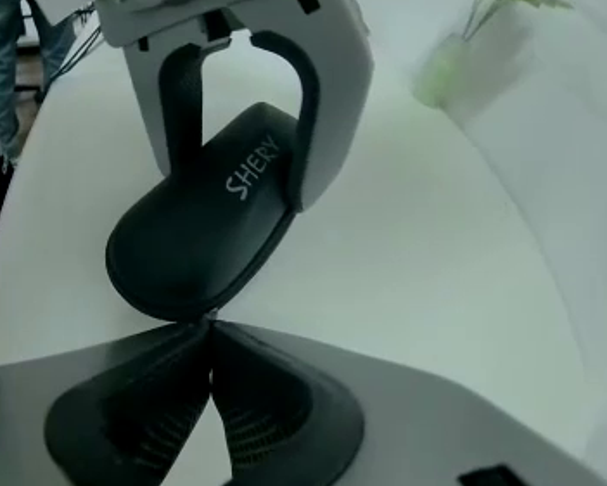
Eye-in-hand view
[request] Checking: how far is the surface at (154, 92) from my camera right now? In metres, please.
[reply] 0.102 m
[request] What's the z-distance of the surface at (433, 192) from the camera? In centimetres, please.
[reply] 29.6 cm
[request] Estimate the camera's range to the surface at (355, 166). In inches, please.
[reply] 10.2 in
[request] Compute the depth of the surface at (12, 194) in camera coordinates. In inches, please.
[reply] 4.0 in
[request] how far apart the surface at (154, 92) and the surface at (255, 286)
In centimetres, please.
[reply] 12.7 cm
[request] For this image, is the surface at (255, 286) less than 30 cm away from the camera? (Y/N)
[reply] Y
